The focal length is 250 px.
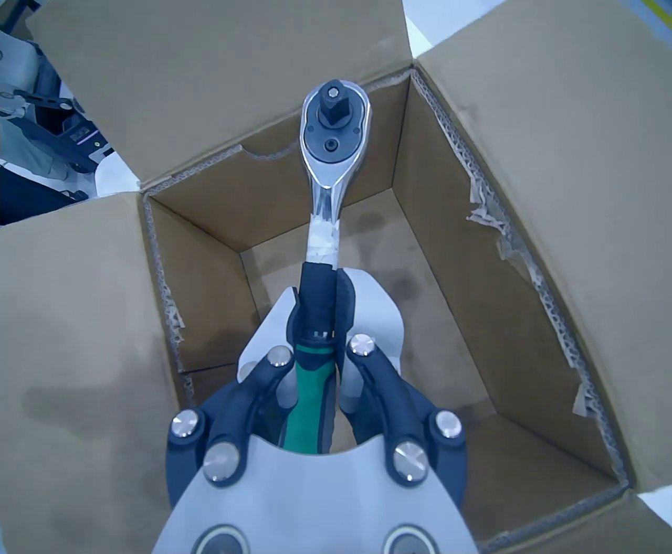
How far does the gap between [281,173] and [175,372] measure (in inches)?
6.78

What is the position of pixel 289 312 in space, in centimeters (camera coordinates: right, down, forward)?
(-1.7, 1.6, 10.8)

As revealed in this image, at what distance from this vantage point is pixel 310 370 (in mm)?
113

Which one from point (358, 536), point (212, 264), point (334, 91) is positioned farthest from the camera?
point (212, 264)

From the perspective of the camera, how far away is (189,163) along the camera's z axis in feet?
0.613

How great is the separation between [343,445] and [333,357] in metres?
0.222

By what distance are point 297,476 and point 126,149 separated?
8.93 inches

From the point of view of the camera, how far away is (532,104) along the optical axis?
14.3cm

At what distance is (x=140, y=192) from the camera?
0.633ft

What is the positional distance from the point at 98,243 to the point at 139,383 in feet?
0.347

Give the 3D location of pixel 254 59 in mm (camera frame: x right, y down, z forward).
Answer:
(-48, -143, 157)

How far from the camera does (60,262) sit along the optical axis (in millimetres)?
169

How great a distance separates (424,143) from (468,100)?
4.7cm

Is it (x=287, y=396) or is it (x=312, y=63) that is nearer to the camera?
(x=287, y=396)

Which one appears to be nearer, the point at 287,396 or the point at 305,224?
the point at 287,396

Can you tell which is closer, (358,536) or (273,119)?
(358,536)

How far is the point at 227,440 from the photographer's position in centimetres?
6.1

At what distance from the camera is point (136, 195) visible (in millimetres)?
192

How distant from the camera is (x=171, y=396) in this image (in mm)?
152

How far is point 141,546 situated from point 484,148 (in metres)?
0.309

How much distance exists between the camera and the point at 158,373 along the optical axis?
6.02 inches

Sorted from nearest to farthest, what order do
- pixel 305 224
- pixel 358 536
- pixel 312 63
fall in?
1. pixel 358 536
2. pixel 312 63
3. pixel 305 224

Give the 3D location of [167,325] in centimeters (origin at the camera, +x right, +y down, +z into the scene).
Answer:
(-11.0, 3.3, 17.1)
